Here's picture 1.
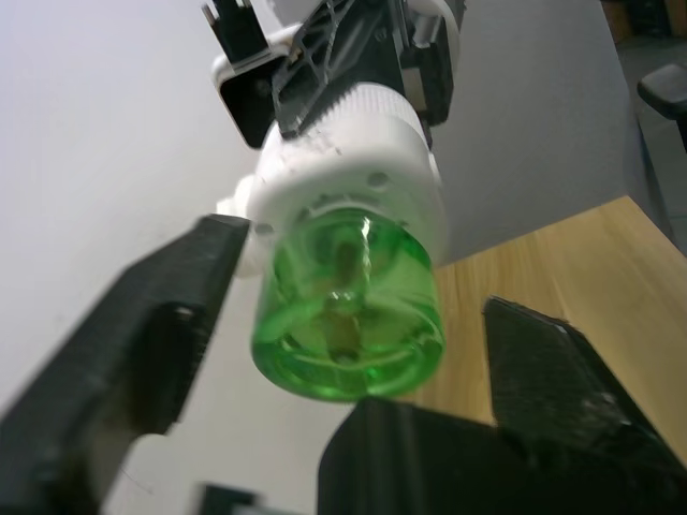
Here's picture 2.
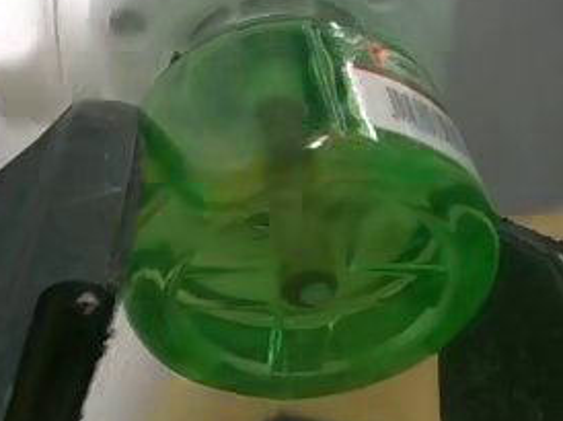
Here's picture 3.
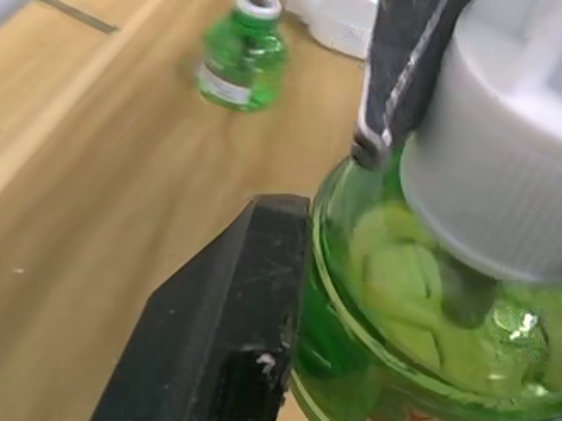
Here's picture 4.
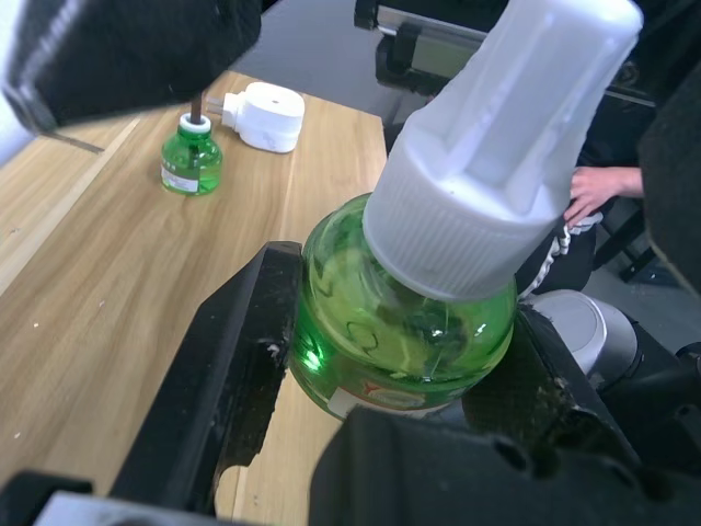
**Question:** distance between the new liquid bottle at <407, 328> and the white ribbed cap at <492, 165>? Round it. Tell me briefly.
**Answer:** Close to 3 centimetres.

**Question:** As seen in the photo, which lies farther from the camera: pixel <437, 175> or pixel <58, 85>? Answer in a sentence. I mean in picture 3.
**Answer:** That's pixel <58, 85>.

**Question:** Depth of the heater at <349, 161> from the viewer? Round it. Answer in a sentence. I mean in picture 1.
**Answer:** I'd estimate 11 centimetres.

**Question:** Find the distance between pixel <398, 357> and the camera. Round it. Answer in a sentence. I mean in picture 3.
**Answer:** The depth is 7 centimetres.

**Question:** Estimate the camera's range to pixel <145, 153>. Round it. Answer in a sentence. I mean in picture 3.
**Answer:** It's roughly 34 centimetres from the lens.

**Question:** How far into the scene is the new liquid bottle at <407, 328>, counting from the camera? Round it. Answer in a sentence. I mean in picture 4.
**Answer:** The camera is 7 centimetres from the new liquid bottle at <407, 328>.

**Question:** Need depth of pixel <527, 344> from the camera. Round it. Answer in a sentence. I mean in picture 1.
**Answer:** It's about 9 centimetres away.

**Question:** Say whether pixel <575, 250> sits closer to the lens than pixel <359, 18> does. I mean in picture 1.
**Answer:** nope

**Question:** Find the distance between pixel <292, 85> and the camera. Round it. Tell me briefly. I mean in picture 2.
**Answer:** About 9 centimetres from the camera.

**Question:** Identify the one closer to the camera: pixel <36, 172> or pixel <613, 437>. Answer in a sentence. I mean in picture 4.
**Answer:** It's pixel <613, 437>.

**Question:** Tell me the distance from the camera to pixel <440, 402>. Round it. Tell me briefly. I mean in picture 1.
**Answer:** Maybe 47 centimetres.

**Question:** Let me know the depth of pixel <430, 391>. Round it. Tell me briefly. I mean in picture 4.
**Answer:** About 7 centimetres from the camera.

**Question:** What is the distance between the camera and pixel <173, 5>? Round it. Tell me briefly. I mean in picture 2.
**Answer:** Looks like 11 centimetres.

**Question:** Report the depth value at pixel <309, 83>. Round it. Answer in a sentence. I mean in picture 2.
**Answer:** It's roughly 9 centimetres from the lens.

